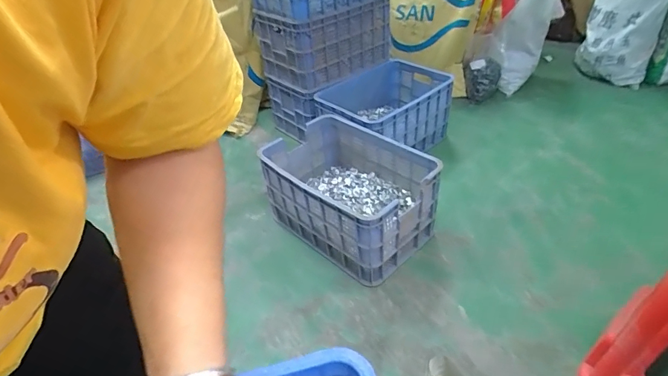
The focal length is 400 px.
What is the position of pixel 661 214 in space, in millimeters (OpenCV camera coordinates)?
(1243, 100, 1538)

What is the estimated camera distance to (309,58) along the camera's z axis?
172.1cm

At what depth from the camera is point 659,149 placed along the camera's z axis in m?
1.487

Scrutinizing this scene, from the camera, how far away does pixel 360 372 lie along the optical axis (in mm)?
440

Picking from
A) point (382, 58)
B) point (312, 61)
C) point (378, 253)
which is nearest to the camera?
point (378, 253)

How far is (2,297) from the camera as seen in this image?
7.30 inches

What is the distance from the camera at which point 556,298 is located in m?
1.096

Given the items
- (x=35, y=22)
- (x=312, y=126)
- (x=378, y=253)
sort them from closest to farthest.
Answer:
(x=35, y=22)
(x=378, y=253)
(x=312, y=126)

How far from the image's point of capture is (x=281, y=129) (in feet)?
6.605

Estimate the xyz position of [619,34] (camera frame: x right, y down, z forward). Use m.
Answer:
(1.177, -0.631, 1.668)

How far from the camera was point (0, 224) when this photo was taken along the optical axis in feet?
0.555

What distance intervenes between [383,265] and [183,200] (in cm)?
96.6

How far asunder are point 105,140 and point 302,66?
1561 mm

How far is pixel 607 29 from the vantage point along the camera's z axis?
5.551ft

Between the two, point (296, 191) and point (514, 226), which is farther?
point (514, 226)

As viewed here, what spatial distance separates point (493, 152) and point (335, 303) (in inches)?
35.48

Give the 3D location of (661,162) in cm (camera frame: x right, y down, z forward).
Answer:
(121.2, -9.5, 149.7)

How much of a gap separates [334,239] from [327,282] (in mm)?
138

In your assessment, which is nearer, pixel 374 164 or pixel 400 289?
pixel 400 289

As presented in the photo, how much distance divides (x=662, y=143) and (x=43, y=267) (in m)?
1.861

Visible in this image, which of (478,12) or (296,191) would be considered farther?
(478,12)

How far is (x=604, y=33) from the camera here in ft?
5.604

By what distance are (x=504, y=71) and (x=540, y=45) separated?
7.03 inches
